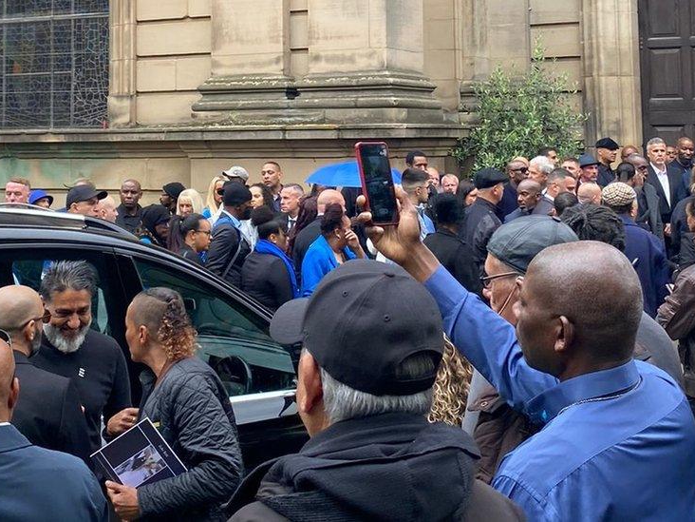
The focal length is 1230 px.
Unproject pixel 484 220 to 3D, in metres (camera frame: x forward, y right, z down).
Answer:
(10.76, 1.20, -0.36)

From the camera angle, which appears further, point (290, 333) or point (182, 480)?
point (182, 480)

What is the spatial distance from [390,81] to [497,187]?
116 inches

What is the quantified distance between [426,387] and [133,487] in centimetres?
234

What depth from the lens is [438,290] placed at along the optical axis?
334cm

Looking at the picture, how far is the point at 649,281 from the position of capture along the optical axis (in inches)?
362

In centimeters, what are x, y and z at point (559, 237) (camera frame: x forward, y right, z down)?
(380, 65, -7)

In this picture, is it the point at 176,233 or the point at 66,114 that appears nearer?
the point at 176,233

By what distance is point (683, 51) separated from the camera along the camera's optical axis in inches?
652

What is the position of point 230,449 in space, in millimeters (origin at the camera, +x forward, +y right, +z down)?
(4588, -440, 705)

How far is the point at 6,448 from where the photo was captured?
121 inches

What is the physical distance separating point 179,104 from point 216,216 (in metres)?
5.65

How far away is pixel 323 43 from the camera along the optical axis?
1455 centimetres

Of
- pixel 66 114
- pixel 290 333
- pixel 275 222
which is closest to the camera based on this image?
pixel 290 333

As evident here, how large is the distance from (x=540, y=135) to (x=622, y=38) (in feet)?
6.66

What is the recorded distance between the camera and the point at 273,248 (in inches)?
368

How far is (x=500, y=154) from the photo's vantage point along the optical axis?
15216mm

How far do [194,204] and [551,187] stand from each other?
11.4 feet

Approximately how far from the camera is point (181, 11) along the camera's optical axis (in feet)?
54.1

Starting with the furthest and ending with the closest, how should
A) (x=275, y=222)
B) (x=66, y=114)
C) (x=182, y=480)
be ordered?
1. (x=66, y=114)
2. (x=275, y=222)
3. (x=182, y=480)

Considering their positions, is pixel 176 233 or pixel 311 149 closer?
pixel 176 233

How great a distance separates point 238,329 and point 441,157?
31.9 ft

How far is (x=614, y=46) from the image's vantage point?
16.0 metres
